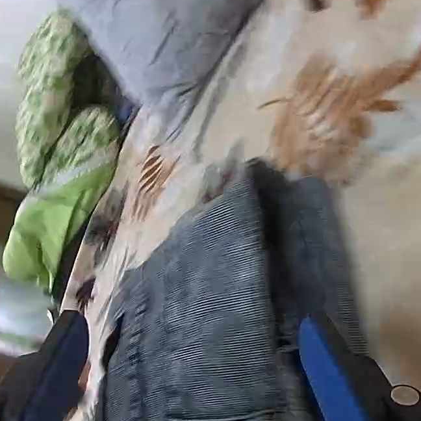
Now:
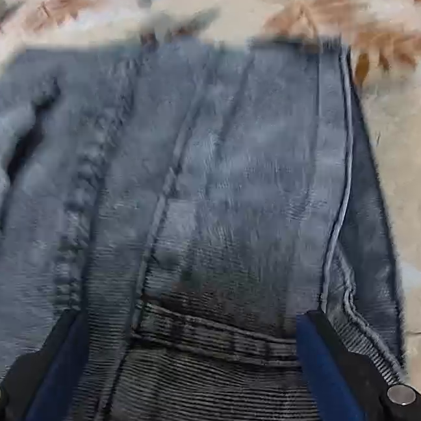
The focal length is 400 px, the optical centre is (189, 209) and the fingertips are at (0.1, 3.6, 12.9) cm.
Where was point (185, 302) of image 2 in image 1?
[185, 413]
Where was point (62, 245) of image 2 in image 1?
[130, 401]
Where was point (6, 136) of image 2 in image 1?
[103, 343]
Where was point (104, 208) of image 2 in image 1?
[145, 370]
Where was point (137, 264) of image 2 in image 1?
[163, 398]
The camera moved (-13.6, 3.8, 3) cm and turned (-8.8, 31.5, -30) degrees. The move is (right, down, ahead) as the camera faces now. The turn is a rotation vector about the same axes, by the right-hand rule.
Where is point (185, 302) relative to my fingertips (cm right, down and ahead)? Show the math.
Same point in image 1: (185, 413)
Lens distortion: significant, but it mostly cancels in the depth
Corrected for the turn = (185, 413) rotated by (8.8, -31.5, 30) degrees = (-157, 284)
Shift in x = -157 − 185 = -342 px
Pixels from centre = -157 − 189 = -346 px
Depth = (focal length × move right − pixels from centre × move ahead) / shift = (400 × (-13.6) − (-346) × 3) / (-342) = (-5440 − (-1038)) / (-342) = -4402 / (-342) = 12.9 cm
Right of the camera = (x − centre x) × depth / focal length = (185 − 189) × 12.9 / 400 = -0.1 cm
Down from the camera = (y − centre y) × depth / focal length = (302 − 209) × 12.9 / 400 = 3.0 cm
From the fingertips = (right, down, depth) − fingertips = (-0.1, 3.0, 12.9) − (0.1, 3.6, 12.9) = (-0.2, -0.6, 0.0) cm
Between the fingers? yes
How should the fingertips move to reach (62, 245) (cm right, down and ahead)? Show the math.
Same point in image 1: (130, 401)
Lens distortion: too large to triangulate
Estimated depth ≈ 14.7 cm
Right of the camera ≈ -4.9 cm
Down from the camera ≈ 1.4 cm
From the fingertips = (right, down, depth) − fingertips = (-4.9, 1.4, 14.7) − (0.1, 3.6, 12.9) = (-5.0, -2.2, 1.8) cm
Between the fingers? no
